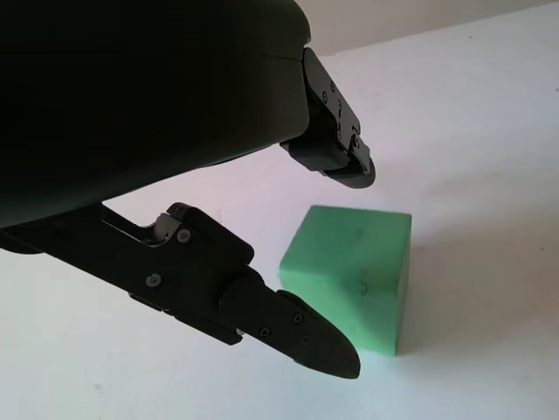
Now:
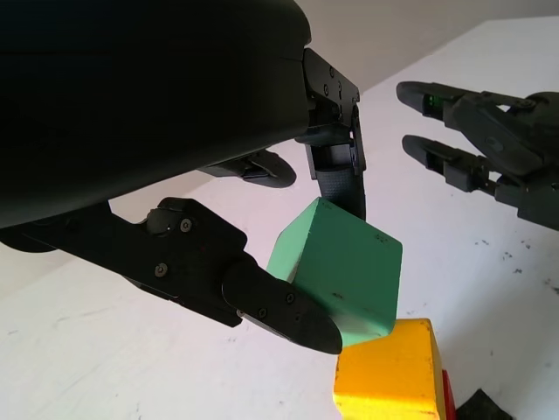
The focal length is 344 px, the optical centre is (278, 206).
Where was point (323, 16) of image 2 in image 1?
out of view
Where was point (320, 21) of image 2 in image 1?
out of view
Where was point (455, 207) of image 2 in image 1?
out of view
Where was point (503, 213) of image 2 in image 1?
out of view
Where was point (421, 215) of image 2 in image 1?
out of view
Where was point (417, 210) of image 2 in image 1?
out of view
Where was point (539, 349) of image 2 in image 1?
out of view
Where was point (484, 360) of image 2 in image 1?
out of view
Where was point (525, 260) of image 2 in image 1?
out of view
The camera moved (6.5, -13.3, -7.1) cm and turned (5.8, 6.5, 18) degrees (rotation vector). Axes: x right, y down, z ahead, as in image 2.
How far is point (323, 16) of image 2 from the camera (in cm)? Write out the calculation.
Same point in image 1: out of view, so can't triangulate
Depth by eye ~ 58.4 cm
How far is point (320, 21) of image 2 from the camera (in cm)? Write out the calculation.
Same point in image 1: out of view, so can't triangulate
Depth by eye ~ 58.6 cm
